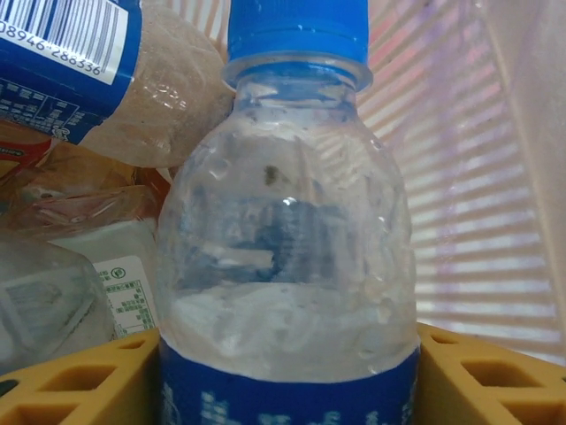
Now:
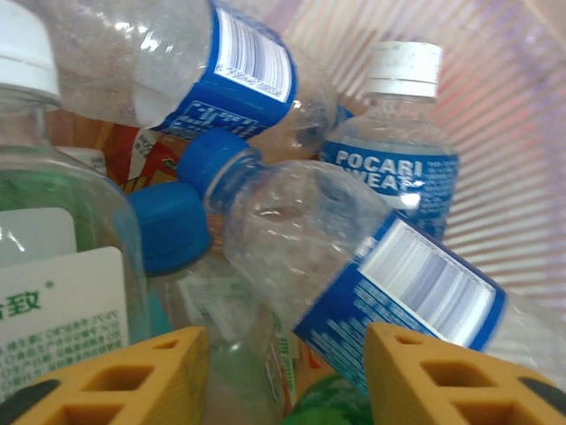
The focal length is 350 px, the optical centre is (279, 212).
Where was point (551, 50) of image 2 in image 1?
out of view
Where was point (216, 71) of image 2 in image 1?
out of view
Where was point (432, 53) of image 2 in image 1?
out of view
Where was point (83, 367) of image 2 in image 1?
on the gripper
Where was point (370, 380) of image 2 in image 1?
on the gripper
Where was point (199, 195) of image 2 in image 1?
out of view
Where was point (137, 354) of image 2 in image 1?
on the gripper
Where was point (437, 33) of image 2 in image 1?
out of view
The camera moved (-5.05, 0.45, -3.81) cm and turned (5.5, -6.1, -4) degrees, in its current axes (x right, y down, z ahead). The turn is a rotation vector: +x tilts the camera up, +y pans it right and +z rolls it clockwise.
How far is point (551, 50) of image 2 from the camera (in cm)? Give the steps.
Same point in image 1: out of view, so can't triangulate
Depth by eye ≈ 13.0 cm
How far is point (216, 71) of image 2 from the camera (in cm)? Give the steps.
Same point in image 1: out of view, so can't triangulate
Depth by eye ≈ 12.0 cm
